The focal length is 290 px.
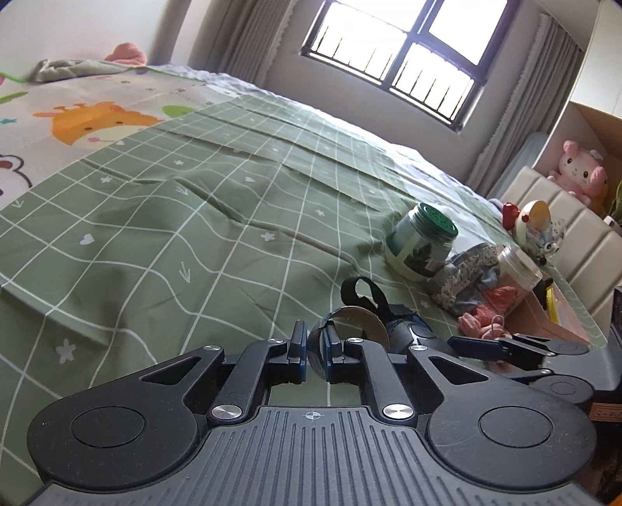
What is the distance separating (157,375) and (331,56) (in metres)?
2.325

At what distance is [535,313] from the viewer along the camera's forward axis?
327 mm

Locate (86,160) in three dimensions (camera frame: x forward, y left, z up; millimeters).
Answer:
(255, 271, 116)

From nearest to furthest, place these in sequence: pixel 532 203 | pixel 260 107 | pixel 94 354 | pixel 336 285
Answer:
pixel 94 354 < pixel 336 285 < pixel 260 107 < pixel 532 203

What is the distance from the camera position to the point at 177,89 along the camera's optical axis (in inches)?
24.13

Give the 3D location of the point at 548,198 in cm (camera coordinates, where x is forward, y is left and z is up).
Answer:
(106.7, -116.0, 28.9)

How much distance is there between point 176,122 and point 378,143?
0.849 metres

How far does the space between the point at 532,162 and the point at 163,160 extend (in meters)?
2.241

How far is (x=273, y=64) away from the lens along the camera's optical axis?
5.861ft

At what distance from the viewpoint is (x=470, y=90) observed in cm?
183.6

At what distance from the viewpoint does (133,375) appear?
0.222 feet

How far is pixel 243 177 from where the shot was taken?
347 millimetres

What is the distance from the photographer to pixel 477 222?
80.3cm

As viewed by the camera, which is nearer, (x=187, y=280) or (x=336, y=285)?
(x=187, y=280)

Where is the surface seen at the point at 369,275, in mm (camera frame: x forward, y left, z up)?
(327, -64, -20)

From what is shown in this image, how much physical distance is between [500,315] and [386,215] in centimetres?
24.0

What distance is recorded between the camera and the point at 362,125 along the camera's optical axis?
203.7 cm

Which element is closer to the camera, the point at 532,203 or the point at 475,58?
the point at 532,203

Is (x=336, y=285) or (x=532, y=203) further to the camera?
(x=532, y=203)

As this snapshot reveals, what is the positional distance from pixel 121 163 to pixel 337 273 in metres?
0.286

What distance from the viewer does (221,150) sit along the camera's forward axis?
1.345 ft

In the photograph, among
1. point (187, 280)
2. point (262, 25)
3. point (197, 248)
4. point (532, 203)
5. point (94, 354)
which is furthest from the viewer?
point (262, 25)

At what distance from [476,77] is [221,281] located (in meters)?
2.554
